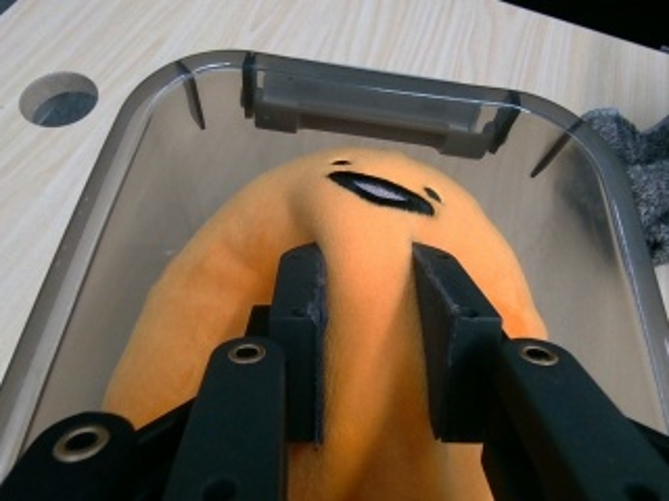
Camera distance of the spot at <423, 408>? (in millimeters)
80 mm

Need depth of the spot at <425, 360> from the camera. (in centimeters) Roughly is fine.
8 cm

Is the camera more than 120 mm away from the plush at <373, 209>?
nope

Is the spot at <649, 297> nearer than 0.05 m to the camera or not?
nope

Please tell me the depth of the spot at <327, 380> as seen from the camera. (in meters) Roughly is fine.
0.08 m

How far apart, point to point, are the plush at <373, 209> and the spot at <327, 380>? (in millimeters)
35 mm

